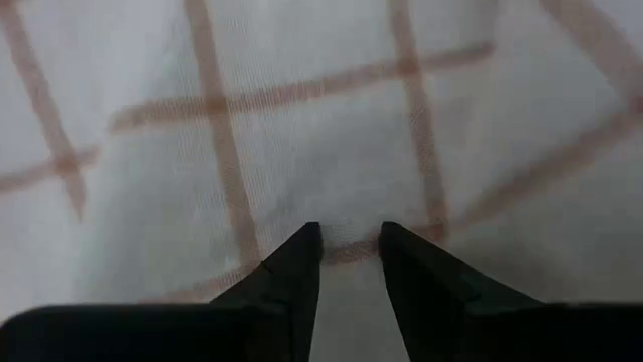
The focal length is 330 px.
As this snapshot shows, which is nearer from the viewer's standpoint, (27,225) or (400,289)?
(400,289)

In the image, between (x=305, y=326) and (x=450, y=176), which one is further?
(x=450, y=176)

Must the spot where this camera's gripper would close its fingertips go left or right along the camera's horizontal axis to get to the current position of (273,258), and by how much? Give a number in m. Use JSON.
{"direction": "left", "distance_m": 0.022}

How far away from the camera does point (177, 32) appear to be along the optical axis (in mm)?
109

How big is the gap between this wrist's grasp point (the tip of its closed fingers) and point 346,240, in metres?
0.004

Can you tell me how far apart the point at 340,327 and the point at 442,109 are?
0.083 meters

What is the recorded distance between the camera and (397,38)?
4.32 inches

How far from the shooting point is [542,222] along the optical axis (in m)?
0.113

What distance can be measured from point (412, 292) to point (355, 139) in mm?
53

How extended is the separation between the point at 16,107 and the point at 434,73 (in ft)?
0.469

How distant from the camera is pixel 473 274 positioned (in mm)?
70

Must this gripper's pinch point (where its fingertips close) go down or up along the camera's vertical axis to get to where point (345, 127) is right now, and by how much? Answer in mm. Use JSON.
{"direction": "up", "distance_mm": 38}

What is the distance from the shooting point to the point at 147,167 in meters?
0.110

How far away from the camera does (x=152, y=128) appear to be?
0.110 m

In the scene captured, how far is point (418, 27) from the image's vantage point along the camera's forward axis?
0.360ft

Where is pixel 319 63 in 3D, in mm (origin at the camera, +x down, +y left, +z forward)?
(-41, 1, 110)

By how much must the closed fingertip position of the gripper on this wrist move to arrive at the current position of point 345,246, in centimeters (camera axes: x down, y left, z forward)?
(0.2, 0.3, 0.2)

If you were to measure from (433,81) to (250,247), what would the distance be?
0.276ft

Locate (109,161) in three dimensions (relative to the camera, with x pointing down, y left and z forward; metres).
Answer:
(-0.008, 0.074, 0.110)

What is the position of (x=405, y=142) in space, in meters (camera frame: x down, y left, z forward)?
(-0.014, -0.028, 0.111)

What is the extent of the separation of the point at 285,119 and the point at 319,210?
0.033 meters

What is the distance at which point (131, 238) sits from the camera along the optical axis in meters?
0.111

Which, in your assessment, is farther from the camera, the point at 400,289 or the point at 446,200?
the point at 446,200

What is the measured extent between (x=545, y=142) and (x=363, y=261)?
0.075 m

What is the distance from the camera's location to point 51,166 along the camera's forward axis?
4.35 inches
